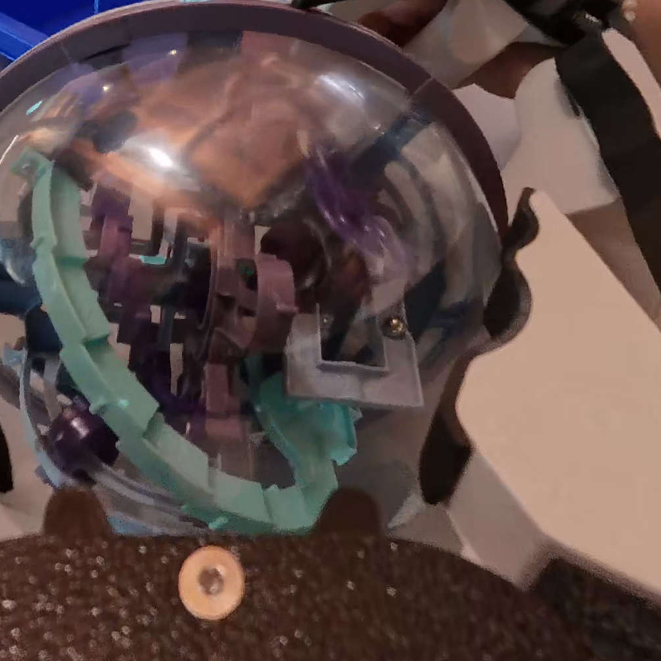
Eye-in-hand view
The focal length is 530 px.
(1) Please identify which of the point at (507, 49) and the mint ribbed track located at (89, 360) is nearest the camera. Tell me briefly.
Solution: The mint ribbed track located at (89, 360) sits closer.
(2) Which is the closer of the two, the point at (284, 464) or the point at (126, 375)? Tell me briefly.
Solution: The point at (126, 375) is closest.
(3) Camera-to-maze ball located at (216, 271) range (inches)? Tell me briefly.
Solution: 4.5 inches or so.
